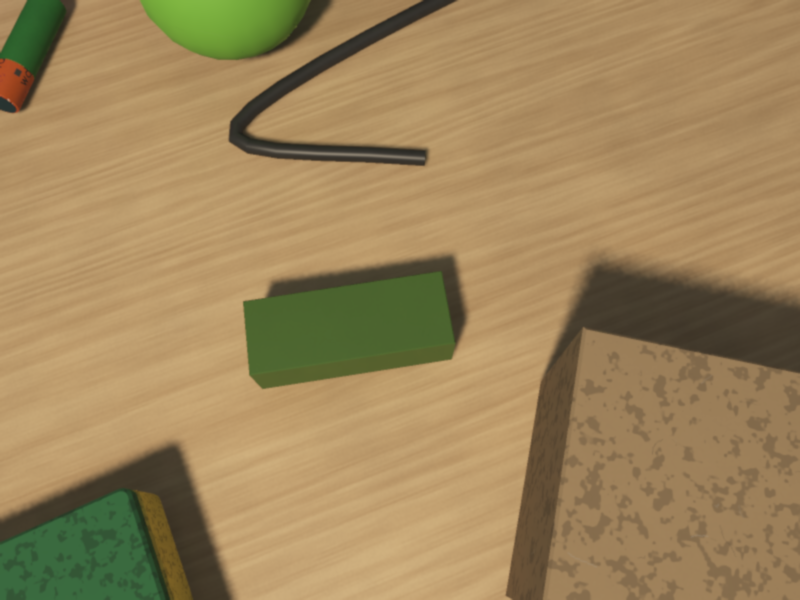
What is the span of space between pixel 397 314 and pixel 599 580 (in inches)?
4.00

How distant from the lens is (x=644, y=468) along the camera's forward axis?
16.9cm

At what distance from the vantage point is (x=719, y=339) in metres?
0.247

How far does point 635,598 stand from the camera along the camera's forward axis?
0.159 m

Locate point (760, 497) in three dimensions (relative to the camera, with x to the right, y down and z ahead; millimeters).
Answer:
(85, 47, 166)

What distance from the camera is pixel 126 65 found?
0.289 m

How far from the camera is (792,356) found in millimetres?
244

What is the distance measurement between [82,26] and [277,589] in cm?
23.9

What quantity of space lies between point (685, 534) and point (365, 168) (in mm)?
170

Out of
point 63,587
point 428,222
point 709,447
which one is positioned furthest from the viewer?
point 428,222

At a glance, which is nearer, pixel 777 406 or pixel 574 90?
pixel 777 406

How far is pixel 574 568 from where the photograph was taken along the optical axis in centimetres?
16.2

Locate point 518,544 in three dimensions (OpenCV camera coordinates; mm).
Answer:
(36, 75, 215)

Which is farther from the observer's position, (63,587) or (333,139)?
(333,139)

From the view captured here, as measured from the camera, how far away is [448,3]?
293 millimetres

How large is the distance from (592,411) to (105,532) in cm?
14.1

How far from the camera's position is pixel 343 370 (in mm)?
236

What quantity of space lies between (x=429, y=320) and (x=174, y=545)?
10.8 cm

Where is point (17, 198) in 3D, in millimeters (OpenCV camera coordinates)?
(-146, -39, 270)

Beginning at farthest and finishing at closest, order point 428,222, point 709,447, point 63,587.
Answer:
point 428,222, point 63,587, point 709,447

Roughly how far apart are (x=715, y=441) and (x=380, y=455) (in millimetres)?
107

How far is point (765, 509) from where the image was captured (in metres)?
0.165
